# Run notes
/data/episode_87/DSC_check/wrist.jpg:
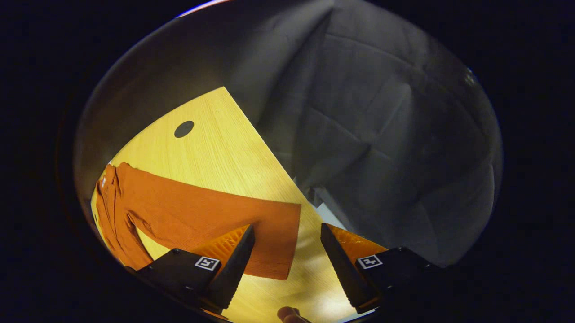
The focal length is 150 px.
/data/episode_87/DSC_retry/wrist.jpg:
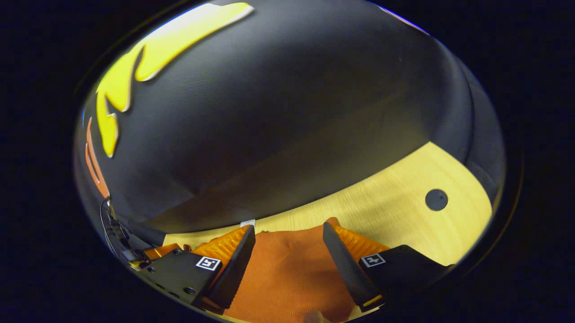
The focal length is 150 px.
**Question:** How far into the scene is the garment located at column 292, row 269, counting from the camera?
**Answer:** 191 mm.

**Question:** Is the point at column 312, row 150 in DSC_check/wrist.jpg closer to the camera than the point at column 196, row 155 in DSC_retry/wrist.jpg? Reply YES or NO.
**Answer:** NO.

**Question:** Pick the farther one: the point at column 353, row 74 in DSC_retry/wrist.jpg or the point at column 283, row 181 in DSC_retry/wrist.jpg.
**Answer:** The point at column 283, row 181 in DSC_retry/wrist.jpg.

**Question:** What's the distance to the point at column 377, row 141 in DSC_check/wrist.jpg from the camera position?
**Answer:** 406 mm.

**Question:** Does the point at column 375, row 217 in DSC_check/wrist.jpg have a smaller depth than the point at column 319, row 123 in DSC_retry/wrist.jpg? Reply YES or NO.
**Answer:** NO.

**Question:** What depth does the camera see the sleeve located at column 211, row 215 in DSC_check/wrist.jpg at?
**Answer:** 157 mm.

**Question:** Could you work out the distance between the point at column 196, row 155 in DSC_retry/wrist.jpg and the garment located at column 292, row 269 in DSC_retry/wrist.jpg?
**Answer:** 260 mm.

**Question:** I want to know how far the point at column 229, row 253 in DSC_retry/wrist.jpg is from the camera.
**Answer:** 82 mm.

